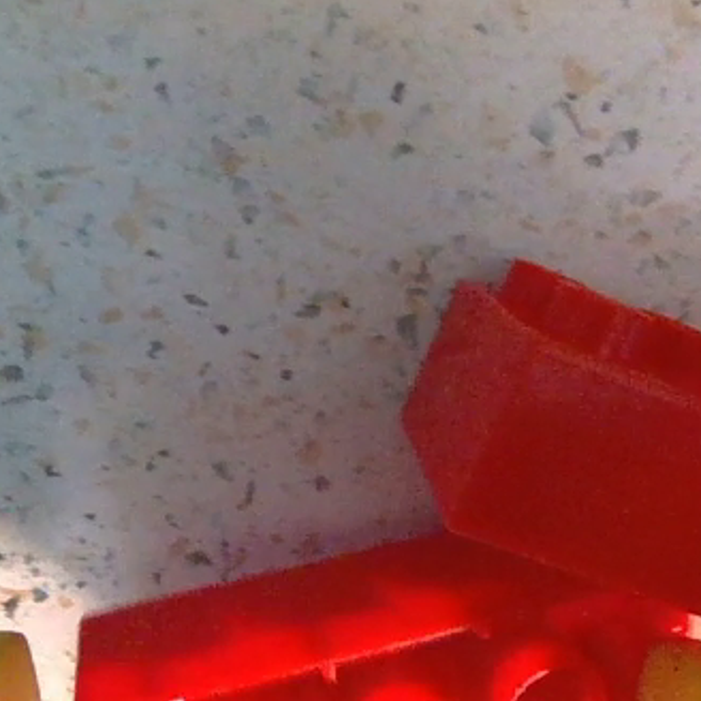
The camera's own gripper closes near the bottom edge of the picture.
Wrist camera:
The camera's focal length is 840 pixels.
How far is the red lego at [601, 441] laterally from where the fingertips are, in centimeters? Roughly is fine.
2 right
